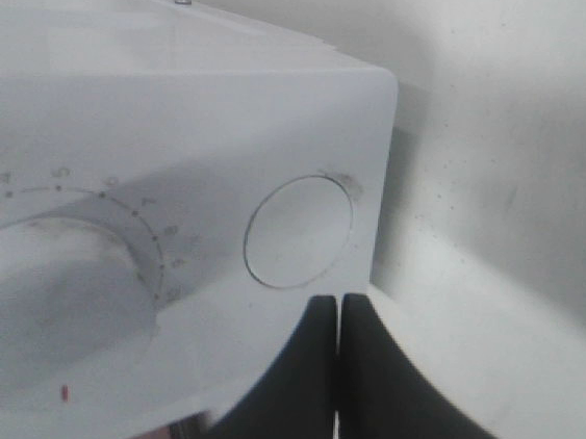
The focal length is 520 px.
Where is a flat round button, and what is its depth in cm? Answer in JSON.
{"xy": [300, 231], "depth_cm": 14.5}
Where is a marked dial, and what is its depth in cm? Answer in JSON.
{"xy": [69, 281], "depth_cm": 9.7}
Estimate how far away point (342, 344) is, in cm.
9.9
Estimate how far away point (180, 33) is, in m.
0.16
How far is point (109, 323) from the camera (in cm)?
10.5
